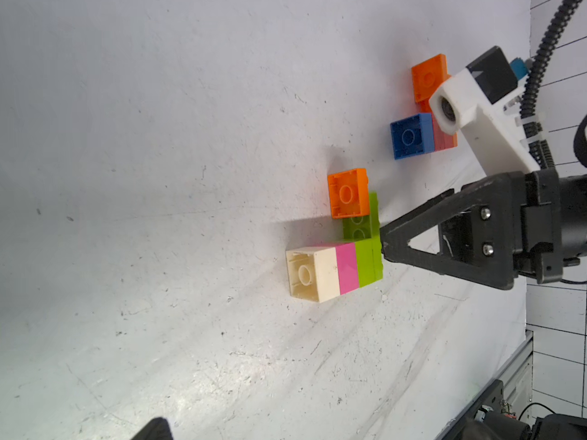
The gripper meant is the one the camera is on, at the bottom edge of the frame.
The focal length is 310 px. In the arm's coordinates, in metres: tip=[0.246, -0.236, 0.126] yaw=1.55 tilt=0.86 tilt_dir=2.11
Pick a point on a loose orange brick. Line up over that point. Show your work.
Loose orange brick: pixel (429, 80)
Going straight down, the gripper lands at: (187, 350)
Gap right in the image ≈ 0.228 m
Gap up in the image ≈ 0.205 m
Image right, in the arm's axes = (cos(yaw), sin(yaw)) = (cos(1.55), sin(1.55)) = (0.021, 1.000)
Image up, in the arm's axes = (-sin(yaw), cos(yaw)) = (-1.000, 0.021)
Move = gap right · image right + gap up · image up = 0.228 · (0.021, 1.000) + 0.205 · (-1.000, 0.021) = (-0.200, 0.232) m
Goal = tip + move = (0.246, -0.236) + (-0.200, 0.232) = (0.046, -0.004) m
Distance to move = √((-0.200)² + 0.232²) = 0.306 m
Lined up already (within 0.02 m)? 0.306 ≥ 0.02, so no
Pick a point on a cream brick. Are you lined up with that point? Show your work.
Cream brick: pixel (313, 273)
Going straight down, the gripper lands at: (187, 350)
Gap right in the image ≈ 0.068 m
Gap up in the image ≈ 0.038 m
Image right, in the arm's axes = (cos(yaw), sin(yaw)) = (cos(1.55), sin(1.55)) = (0.021, 1.000)
Image up, in the arm's axes = (-sin(yaw), cos(yaw)) = (-1.000, 0.021)
Move = gap right · image right + gap up · image up = 0.068 · (0.021, 1.000) + 0.038 · (-1.000, 0.021) = (-0.037, 0.069) m
Goal = tip + move = (0.246, -0.236) + (-0.037, 0.069) = (0.209, -0.167) m
Distance to move = √((-0.037)² + 0.069²) = 0.078 m
Lined up (within 0.02 m)? 0.078 ≥ 0.02, so no
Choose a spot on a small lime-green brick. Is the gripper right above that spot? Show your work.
Small lime-green brick: pixel (368, 266)
Going straight down, the gripper lands at: (187, 350)
Gap right in the image ≈ 0.117 m
Gap up in the image ≈ 0.040 m
Image right, in the arm's axes = (cos(yaw), sin(yaw)) = (cos(1.55), sin(1.55)) = (0.021, 1.000)
Image up, in the arm's axes = (-sin(yaw), cos(yaw)) = (-1.000, 0.021)
Move = gap right · image right + gap up · image up = 0.117 · (0.021, 1.000) + 0.040 · (-1.000, 0.021) = (-0.038, 0.118) m
Goal = tip + move = (0.246, -0.236) + (-0.038, 0.118) = (0.208, -0.118) m
Distance to move = √((-0.038)² + 0.118²) = 0.124 m
Lined up (within 0.02 m)? 0.124 ≥ 0.02, so no
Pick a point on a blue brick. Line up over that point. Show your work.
Blue brick: pixel (412, 135)
Going straight down, the gripper lands at: (187, 350)
Gap right in the image ≈ 0.203 m
Gap up in the image ≈ 0.150 m
Image right, in the arm's axes = (cos(yaw), sin(yaw)) = (cos(1.55), sin(1.55)) = (0.021, 1.000)
Image up, in the arm's axes = (-sin(yaw), cos(yaw)) = (-1.000, 0.021)
Move = gap right · image right + gap up · image up = 0.203 · (0.021, 1.000) + 0.150 · (-1.000, 0.021) = (-0.146, 0.206) m
Goal = tip + move = (0.246, -0.236) + (-0.146, 0.206) = (0.100, -0.030) m
Distance to move = √((-0.146)² + 0.206²) = 0.252 m
Lined up already (within 0.02 m)? 0.252 ≥ 0.02, so no
